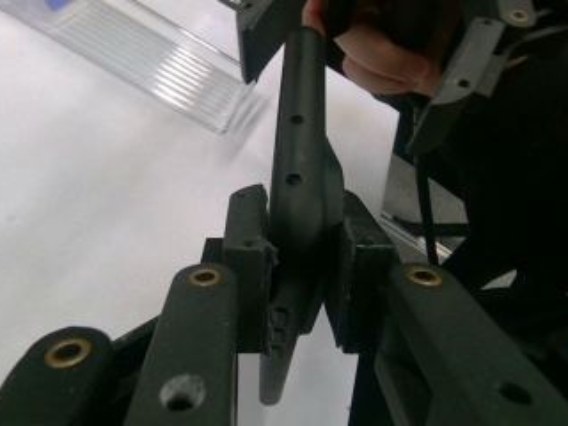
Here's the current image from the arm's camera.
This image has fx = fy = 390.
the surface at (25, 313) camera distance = 7.8 inches.
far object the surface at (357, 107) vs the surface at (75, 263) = The surface at (357, 107).
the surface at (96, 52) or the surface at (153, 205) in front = The surface at (153, 205).
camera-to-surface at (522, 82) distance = 9.8 inches.
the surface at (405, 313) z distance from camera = 2.5 inches.
